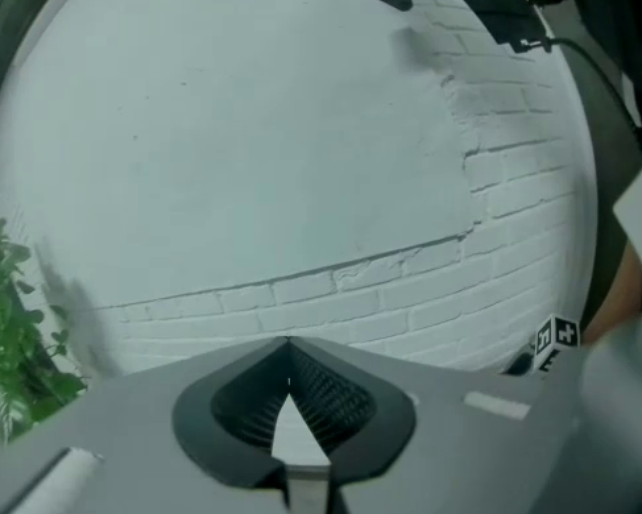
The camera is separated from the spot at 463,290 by 358 mm.
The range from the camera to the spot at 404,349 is 404 mm.
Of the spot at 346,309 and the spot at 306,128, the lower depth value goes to the spot at 306,128.
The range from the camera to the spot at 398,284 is 355 mm.
